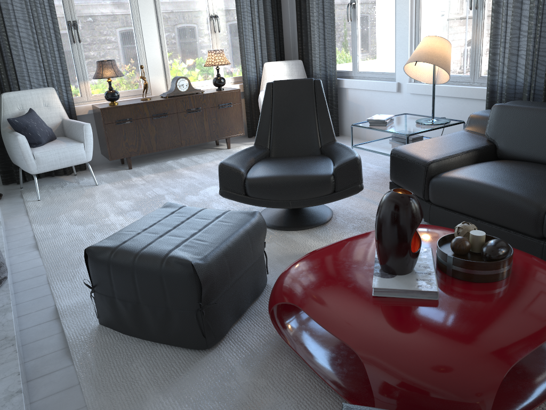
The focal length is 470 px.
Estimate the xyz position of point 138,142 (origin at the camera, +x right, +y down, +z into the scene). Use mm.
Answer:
(-1254, -409, 4416)

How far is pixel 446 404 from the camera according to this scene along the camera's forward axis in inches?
46.0

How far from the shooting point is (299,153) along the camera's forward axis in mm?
3134

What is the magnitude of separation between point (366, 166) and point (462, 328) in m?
2.70

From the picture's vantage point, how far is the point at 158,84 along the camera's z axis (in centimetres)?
488

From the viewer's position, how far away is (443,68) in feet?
10.3

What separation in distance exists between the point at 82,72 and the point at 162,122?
892 mm

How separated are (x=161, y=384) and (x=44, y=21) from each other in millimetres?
3633

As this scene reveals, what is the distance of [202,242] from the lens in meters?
1.85

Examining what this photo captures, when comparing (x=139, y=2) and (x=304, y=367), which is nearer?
(x=304, y=367)

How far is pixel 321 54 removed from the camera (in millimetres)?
4975

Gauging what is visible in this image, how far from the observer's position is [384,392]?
4.04 ft

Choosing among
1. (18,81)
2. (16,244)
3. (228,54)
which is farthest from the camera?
(228,54)

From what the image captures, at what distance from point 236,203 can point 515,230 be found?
5.90 feet

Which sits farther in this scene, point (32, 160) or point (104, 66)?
point (104, 66)

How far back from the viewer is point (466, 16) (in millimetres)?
3654

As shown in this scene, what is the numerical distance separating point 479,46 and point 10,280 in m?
3.46

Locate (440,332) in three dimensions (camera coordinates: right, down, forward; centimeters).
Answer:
(47, 41, 131)

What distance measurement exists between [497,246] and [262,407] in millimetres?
911

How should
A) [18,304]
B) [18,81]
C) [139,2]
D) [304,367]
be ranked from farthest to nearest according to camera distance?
[139,2]
[18,81]
[18,304]
[304,367]

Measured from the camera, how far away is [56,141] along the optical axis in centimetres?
396

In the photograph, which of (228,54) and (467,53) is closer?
(467,53)

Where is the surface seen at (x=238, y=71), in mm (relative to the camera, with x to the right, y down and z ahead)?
(-394, -1293, 5331)
